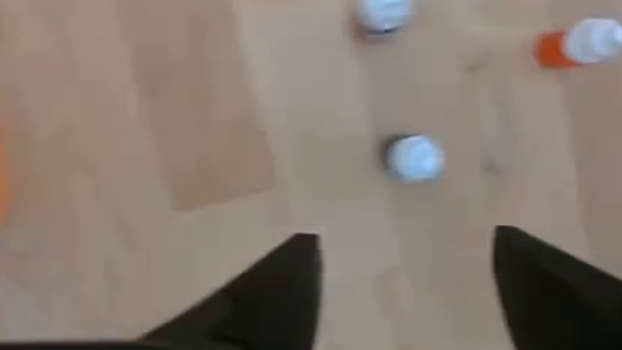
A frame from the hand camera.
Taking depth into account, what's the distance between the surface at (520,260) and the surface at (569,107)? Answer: about 15.2 centimeters
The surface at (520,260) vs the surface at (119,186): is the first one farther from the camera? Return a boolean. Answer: false
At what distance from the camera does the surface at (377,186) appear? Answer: about 21.2 centimeters
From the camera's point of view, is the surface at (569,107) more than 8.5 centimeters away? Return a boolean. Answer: true
